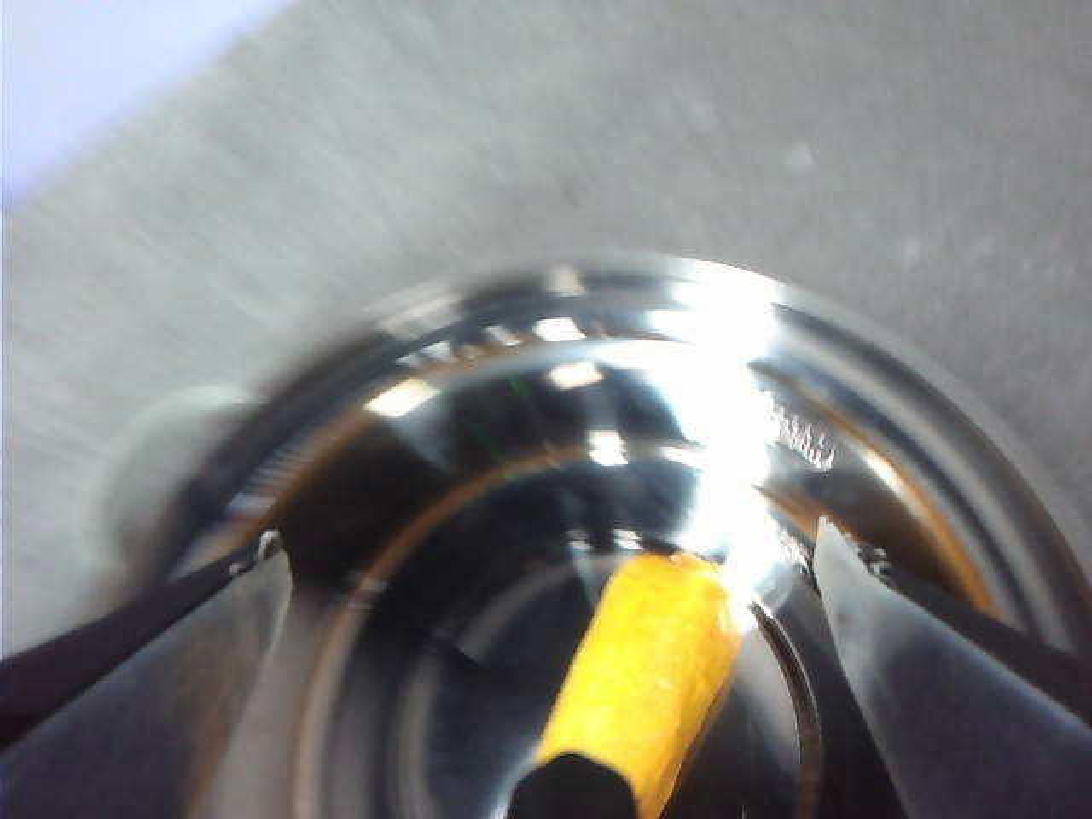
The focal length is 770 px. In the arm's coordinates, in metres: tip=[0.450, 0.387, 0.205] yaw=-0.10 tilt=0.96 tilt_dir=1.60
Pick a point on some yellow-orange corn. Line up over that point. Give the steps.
Yellow-orange corn: pixel (647, 666)
Going straight down, the gripper lands at: (614, 684)
Gap right in the picture ≈ 0.010 m
Gap up in the picture ≈ 0.004 m
Picture right, in the arm's axes = (cos(yaw), sin(yaw)) = (cos(-0.10), sin(-0.10)) = (0.995, -0.100)
Picture up, in the arm's axes = (-sin(yaw), cos(yaw)) = (0.100, 0.995)
Move = gap right × picture right + gap up × picture up = 0.010 × (0.995, -0.100) + 0.004 × (0.100, 0.995) = (0.010, 0.003) m
Target = tip + move = (0.450, 0.387) + (0.010, 0.003) = (0.460, 0.390) m
Distance to move = √(0.010² + 0.003²) = 0.010 m
Lined up to begin with (within 0.02 m)? 0.010 < 0.02, so yes
